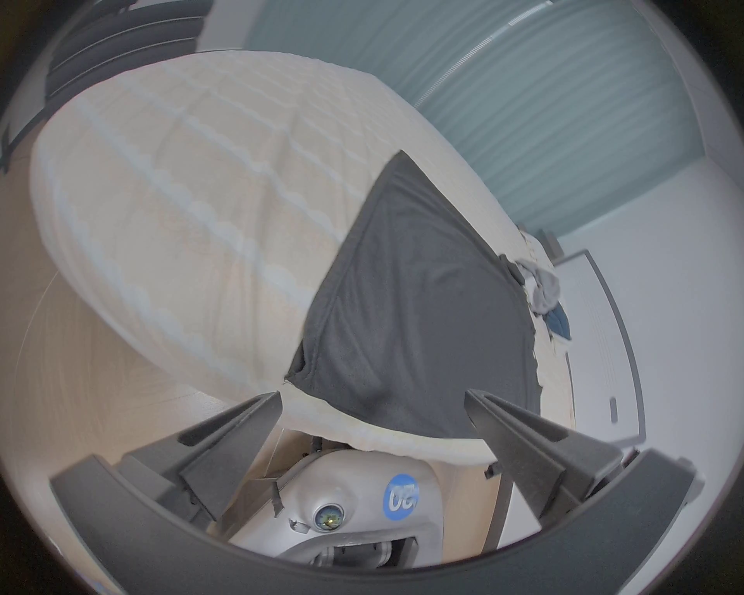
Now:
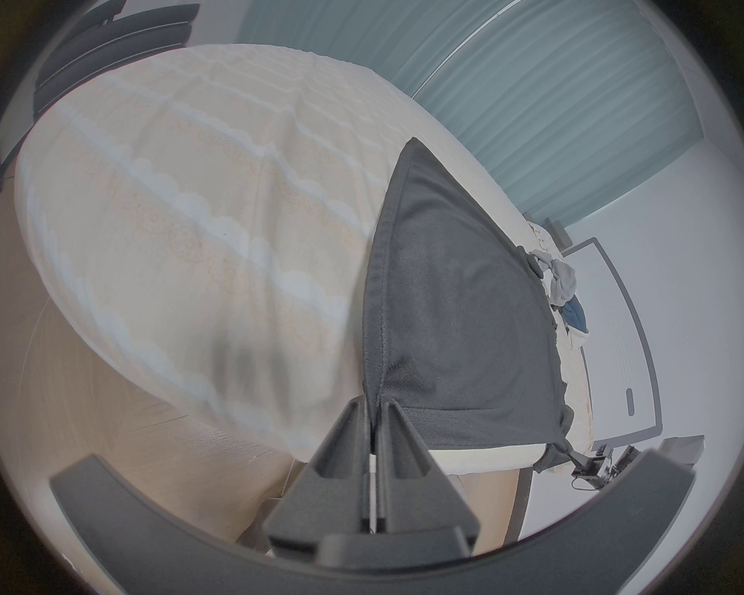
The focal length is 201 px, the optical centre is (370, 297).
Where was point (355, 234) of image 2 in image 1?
[328, 239]
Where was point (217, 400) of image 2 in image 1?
[210, 355]
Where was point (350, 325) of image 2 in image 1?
[315, 308]
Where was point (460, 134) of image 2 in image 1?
[458, 144]
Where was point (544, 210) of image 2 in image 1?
[540, 219]
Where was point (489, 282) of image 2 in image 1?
[457, 285]
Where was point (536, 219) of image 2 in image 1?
[529, 229]
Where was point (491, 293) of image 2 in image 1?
[458, 295]
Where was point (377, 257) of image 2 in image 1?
[344, 258]
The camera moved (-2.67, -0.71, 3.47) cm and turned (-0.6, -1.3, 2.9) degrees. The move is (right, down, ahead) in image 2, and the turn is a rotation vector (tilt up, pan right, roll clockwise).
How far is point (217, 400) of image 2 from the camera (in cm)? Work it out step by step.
Same point in image 1: (210, 355)
Lens distortion: too large to triangulate
Estimated depth ~ 7.3 cm
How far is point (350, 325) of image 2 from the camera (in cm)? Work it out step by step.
Same point in image 1: (315, 308)
Lens distortion: small
Without the rotation = (315, 308) rotated by (0.6, 1.3, -2.9) degrees = (320, 308)
Parallax in x = 320 - 350 = -30 px
Pixels from centre = 320 - 370 = -50 px
Depth = (focal length * move right - pixels from centre * move ahead) / parallax = (201 * (-2.67) - (-50) * 3.47) / (-30) = (-536.67 - (-173.5)) / (-30) = -363.17 / (-30) = 12.1 cm
